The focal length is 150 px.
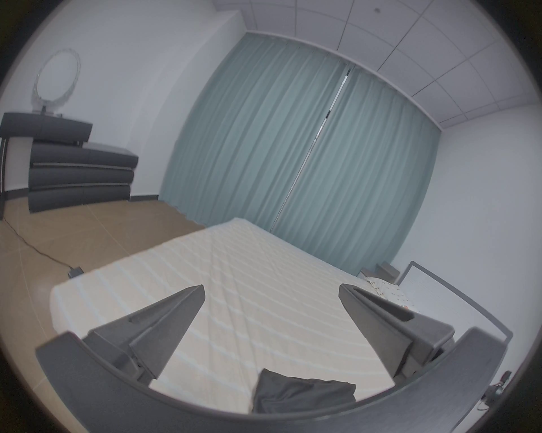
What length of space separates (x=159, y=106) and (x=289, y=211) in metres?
1.94

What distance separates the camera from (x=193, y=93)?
142.2 centimetres

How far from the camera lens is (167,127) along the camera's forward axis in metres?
1.41

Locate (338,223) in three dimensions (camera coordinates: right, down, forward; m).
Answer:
(0.774, 0.074, 1.570)

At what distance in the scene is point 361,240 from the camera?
156.3 cm

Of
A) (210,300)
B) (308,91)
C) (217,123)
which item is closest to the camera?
(210,300)

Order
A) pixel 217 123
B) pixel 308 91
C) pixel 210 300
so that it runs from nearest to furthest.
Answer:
pixel 210 300, pixel 308 91, pixel 217 123

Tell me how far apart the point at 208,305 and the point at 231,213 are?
1.40 meters

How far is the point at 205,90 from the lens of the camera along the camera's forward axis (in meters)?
1.52

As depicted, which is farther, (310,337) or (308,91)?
(308,91)

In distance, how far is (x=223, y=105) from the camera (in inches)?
60.17

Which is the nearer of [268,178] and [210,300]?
[210,300]

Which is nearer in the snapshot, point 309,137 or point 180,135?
point 309,137

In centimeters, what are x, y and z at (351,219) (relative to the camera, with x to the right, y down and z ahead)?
(92.6, 2.6, 154.2)

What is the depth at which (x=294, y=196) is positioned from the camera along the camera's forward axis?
1585 mm

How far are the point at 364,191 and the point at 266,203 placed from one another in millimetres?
1118

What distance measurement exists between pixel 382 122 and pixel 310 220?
1522mm

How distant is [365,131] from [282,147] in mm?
1010

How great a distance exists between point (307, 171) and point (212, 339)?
1.57 meters

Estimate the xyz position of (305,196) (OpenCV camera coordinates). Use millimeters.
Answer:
(395, -221, 1570)

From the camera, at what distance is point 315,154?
1.48 meters

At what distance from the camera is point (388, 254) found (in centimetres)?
156.7

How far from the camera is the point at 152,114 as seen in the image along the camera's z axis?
1.15 metres
